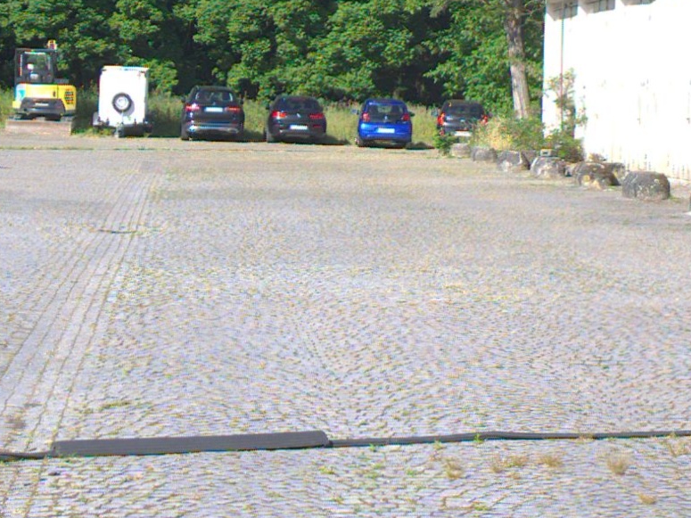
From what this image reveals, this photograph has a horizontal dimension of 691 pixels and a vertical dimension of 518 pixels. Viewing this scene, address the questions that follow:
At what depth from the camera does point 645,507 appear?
11.7 m

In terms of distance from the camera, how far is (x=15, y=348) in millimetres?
18303

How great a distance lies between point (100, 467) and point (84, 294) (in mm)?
10753

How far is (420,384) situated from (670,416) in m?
1.91

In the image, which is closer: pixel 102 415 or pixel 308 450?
pixel 308 450

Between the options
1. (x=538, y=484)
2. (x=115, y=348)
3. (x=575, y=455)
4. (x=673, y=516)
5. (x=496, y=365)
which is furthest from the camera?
(x=115, y=348)

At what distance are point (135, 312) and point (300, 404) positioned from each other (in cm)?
650

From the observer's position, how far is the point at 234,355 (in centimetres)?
1809

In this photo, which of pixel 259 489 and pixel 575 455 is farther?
pixel 575 455

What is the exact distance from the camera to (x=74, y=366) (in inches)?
690

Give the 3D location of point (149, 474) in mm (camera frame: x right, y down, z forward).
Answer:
(-813, 889, 12703)

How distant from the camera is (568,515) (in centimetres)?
1146

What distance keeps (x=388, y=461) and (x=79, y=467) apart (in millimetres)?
1345

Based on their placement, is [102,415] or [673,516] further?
[102,415]

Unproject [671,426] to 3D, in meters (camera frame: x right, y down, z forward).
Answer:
(1.52, 0.77, 14.37)

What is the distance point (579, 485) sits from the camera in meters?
12.3

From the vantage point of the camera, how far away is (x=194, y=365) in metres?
17.5

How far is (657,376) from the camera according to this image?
16709 millimetres

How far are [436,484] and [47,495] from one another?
155cm

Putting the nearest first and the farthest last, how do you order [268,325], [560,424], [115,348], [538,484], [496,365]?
[538,484] → [560,424] → [496,365] → [115,348] → [268,325]

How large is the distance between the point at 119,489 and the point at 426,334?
24.3 feet

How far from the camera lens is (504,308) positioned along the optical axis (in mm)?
21814

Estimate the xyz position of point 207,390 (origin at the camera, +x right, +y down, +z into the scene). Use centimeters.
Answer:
(-73, 69, 1617)
